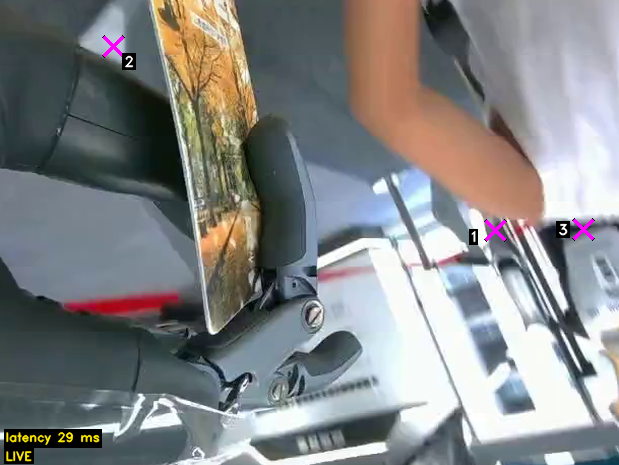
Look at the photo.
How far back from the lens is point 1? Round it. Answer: About 178 centimeters from the camera.
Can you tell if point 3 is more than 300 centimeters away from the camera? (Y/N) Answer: N
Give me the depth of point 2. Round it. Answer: Its depth is about 132 centimeters.
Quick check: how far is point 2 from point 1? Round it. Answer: Roughly 151 centimeters in a straight line.
